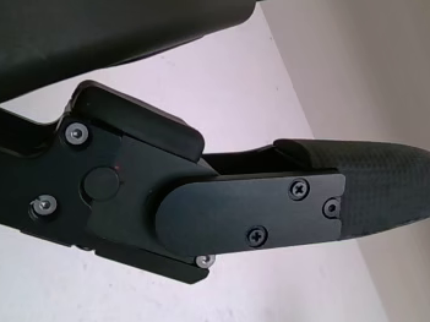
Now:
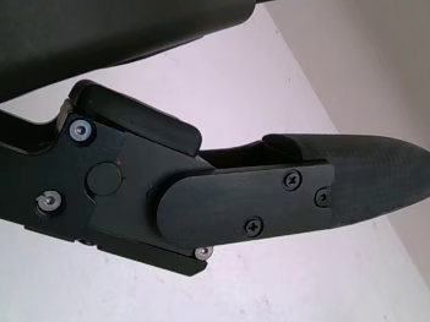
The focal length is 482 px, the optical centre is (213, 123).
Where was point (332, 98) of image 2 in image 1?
[317, 109]
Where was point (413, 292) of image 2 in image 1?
[367, 306]
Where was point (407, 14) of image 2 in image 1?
[401, 38]
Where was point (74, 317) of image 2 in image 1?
out of view
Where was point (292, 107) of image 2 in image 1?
[277, 116]
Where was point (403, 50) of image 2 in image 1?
[392, 73]
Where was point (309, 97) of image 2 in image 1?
[295, 107]
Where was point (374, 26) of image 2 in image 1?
[367, 45]
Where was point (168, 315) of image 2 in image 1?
out of view
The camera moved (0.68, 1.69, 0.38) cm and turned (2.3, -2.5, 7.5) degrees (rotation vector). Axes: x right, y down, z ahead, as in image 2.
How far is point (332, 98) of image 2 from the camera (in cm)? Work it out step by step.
In image 1: (317, 109)
Lens distortion: small
Corrected for the turn = (317, 109) rotated by (-2.3, 2.5, -7.5) degrees = (338, 113)
Shift in y = 113 - 98 = 15 px
Pixels from centre = 113 - 123 = -10 px
Depth = (focal length * move down - pixels from centre * move ahead) / shift = (482 * 1.69 - (-10) * 0.38) / 15 = (814.58 - (-3.8)) / 15 = 818.38 / 15 = 54.6 cm
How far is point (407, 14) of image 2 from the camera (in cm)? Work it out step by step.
In image 1: (401, 38)
Lens distortion: small
Corrected for the turn = (401, 38) rotated by (-2.3, 2.5, -7.5) degrees = (412, 31)
Shift in y = 31 - 14 = 17 px
Pixels from centre = 31 - 123 = -92 px
Depth = (focal length * move down - pixels from centre * move ahead) / shift = (482 * 1.69 - (-92) * 0.38) / 17 = (814.58 - (-34.96)) / 17 = 849.54 / 17 = 50.0 cm
